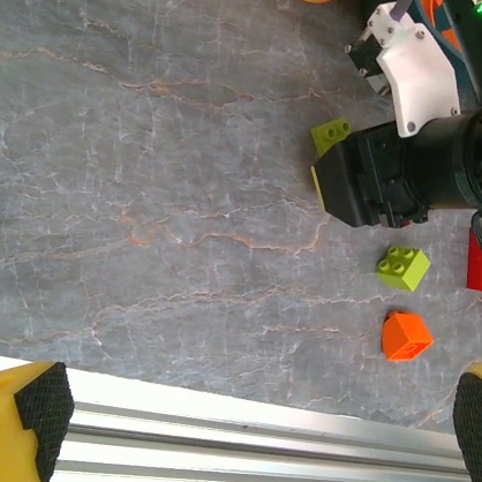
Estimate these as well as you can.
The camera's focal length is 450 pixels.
Side of the green brick seen at x=405, y=266 with respect to the end effector: left or right?
A: right B: left
=> A
Going 11 centimeters along the direction the fingers point: short of the green brick seen at x=405, y=266 still?
A: Yes B: No
=> A
